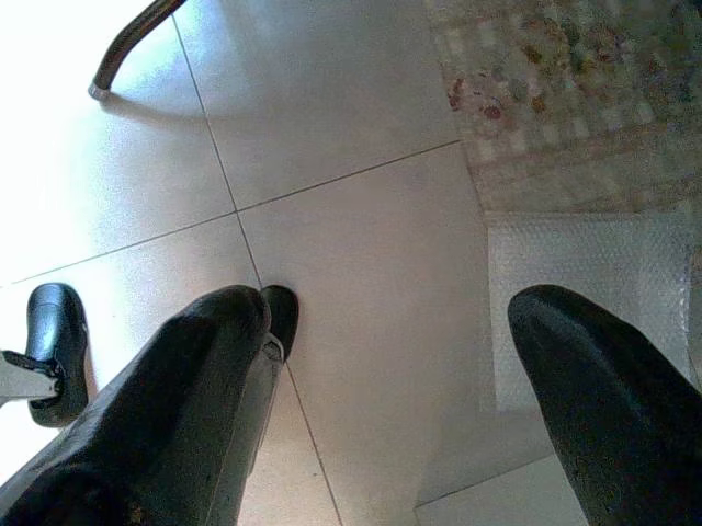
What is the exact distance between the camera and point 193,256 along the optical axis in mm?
614

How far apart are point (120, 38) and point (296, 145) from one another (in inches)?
10.02

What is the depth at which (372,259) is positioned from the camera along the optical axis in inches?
24.90

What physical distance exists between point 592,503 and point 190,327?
74 millimetres

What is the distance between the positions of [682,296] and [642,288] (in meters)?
0.064

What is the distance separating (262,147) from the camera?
2.028 ft

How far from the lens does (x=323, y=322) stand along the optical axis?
2.067ft

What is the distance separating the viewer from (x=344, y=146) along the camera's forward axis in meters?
0.627

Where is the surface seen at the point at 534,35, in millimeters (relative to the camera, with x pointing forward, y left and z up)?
(648, -271, 327)

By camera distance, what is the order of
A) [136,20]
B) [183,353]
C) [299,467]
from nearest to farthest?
[183,353], [136,20], [299,467]

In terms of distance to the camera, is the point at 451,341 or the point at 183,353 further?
the point at 451,341

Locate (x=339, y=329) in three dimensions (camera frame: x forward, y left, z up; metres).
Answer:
(0.632, 0.015, -0.102)

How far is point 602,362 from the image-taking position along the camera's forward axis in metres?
0.070

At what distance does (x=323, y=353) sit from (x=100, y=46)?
1.702 feet

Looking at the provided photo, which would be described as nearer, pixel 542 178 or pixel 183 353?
pixel 183 353

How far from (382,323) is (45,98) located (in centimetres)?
55.4

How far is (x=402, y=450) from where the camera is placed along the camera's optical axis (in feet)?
2.116

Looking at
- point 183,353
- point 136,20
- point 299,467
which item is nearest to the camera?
point 183,353

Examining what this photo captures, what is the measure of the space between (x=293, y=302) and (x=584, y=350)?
1.831 ft

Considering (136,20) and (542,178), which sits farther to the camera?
(542,178)

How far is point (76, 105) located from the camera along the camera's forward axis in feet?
1.970

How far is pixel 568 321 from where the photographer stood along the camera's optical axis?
0.264ft

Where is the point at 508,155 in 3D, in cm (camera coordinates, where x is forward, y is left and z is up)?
(64.5, -23.1, 15.0)
